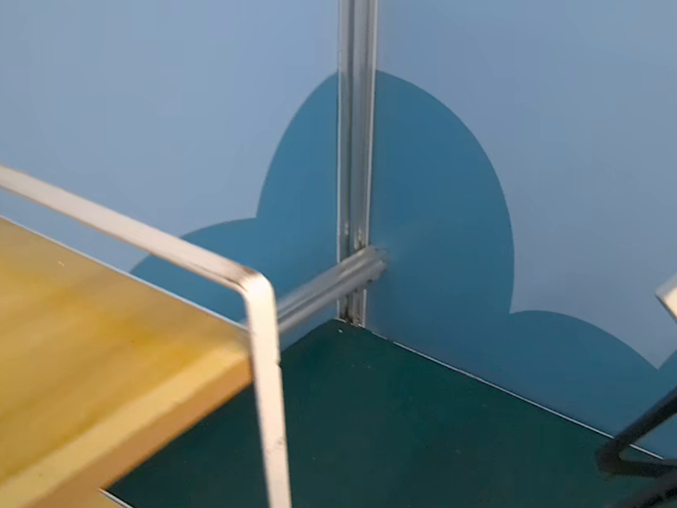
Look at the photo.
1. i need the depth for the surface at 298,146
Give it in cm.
Approximately 72.8 cm.
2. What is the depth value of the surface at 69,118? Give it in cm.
Approximately 51.1 cm.
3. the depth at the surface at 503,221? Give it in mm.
Approximately 702 mm.
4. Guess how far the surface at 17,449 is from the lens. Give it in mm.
Approximately 160 mm.
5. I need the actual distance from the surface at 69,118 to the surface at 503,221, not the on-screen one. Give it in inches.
Approximately 18.3 in.
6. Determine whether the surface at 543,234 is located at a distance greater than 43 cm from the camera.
Yes.
